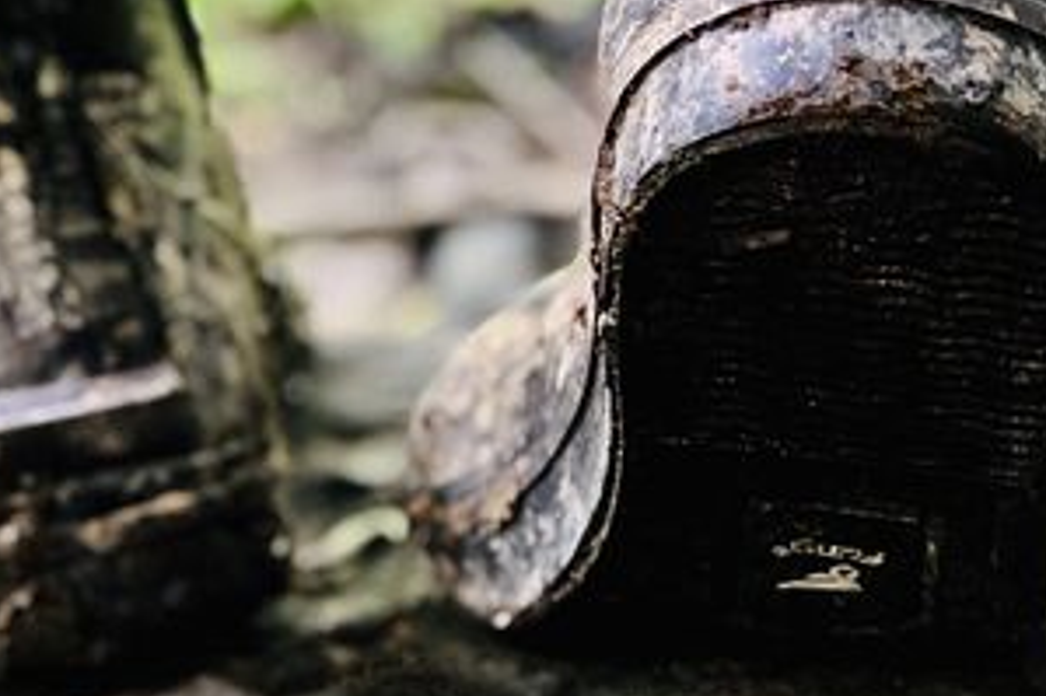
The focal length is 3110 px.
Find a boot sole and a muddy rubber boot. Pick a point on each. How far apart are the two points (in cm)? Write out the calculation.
Boot sole: pixel (855, 334), depth ≈ 57.6 cm
Muddy rubber boot: pixel (855, 106), depth ≈ 54.3 cm
Offset across the image ≈ 4.1 cm
Depth offset = 57.6 - 54.3 = 3.3 cm
Distance = √(offset across the image² + depth offset²) = √(4.1² + 3.3²) = 5.3 cm
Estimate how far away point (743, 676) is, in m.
0.683
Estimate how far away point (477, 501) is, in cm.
69.1
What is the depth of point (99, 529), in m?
0.687
